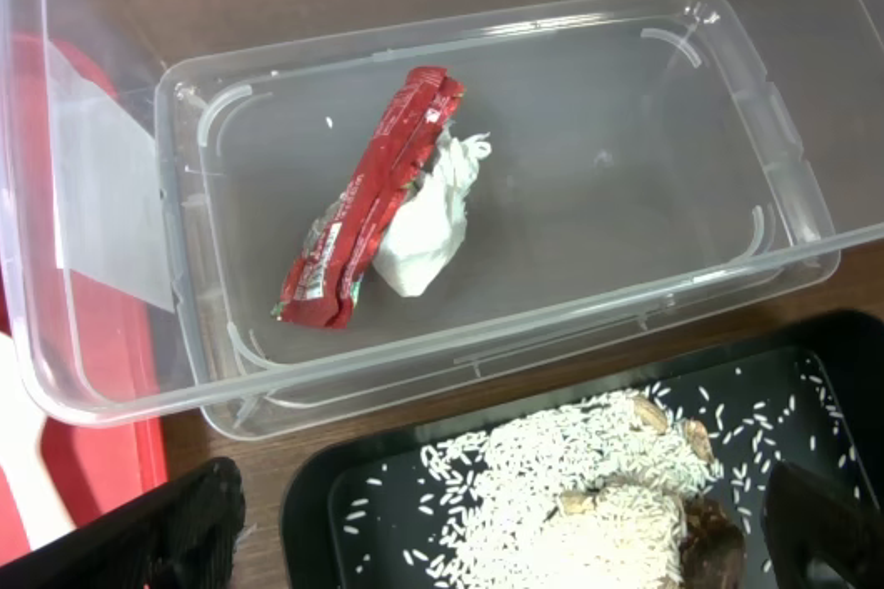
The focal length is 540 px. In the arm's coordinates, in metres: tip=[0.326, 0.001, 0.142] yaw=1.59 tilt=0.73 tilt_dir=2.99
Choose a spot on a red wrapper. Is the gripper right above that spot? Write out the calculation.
Red wrapper: pixel (319, 289)
Where the gripper would land: (452, 463)
Gap right in the picture ~ -0.056 m
Gap up in the picture ~ 0.064 m
Picture right, in the arm's axes = (cos(yaw), sin(yaw)) = (cos(1.59), sin(1.59)) = (-0.019, 1.000)
Picture up, in the arm's axes = (-sin(yaw), cos(yaw)) = (-1.000, -0.019)
Move = gap right * picture right + gap up * picture up = -0.056 * (-0.019, 1.000) + 0.064 * (-1.000, -0.019) = (-0.063, -0.057) m
New position = tip + move = (0.326, 0.001) + (-0.063, -0.057) = (0.263, -0.056) m
Length of the move = sqrt((-0.063)**2 + (-0.057)**2) = 0.085 m
Lined up (within 0.02 m)? 0.085 >= 0.02, so no
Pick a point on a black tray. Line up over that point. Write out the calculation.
Black tray: pixel (834, 357)
Where the gripper would land: (452, 463)
Gap right in the picture ~ 0.184 m
Gap up in the picture ~ 0.049 m
Picture right, in the arm's axes = (cos(yaw), sin(yaw)) = (cos(1.59), sin(1.59)) = (-0.019, 1.000)
Picture up, in the arm's axes = (-sin(yaw), cos(yaw)) = (-1.000, -0.019)
Move = gap right * picture right + gap up * picture up = 0.184 * (-0.019, 1.000) + 0.049 * (-1.000, -0.019) = (-0.052, 0.183) m
New position = tip + move = (0.326, 0.001) + (-0.052, 0.183) = (0.274, 0.184) m
Length of the move = sqrt((-0.052)**2 + 0.183**2) = 0.190 m
Lined up before the move (within 0.02 m)? 0.190 >= 0.02, so no
